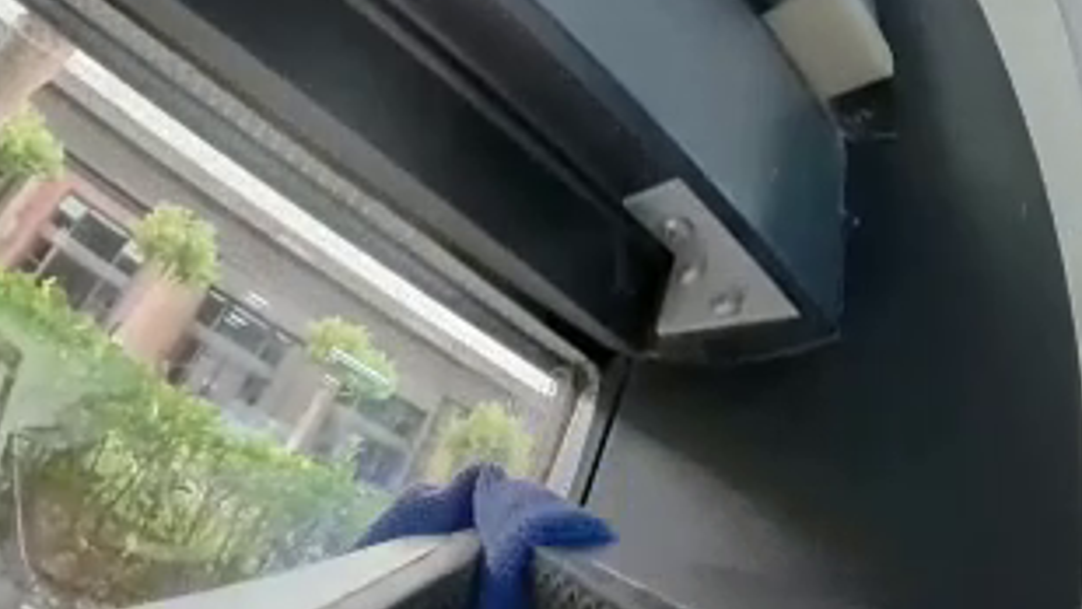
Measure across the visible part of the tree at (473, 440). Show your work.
Physical size ≈ 2.8 cm
Endpoints: (439, 444), (527, 436)
Size in pixels = √((527 − 439)² + (444 − 436)²) = 88 px
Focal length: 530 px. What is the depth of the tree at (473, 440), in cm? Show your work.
Depth = focal length × physical size / size in pixels = 530 × 2.8 / 88 = 16.9 cm
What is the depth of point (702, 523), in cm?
11.2
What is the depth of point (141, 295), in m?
0.119
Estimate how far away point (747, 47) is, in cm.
11.4
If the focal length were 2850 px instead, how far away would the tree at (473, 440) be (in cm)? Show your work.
Depth = focal length × physical size / size in pixels = 2850 × 2.8 / 88 = 90.7 cm
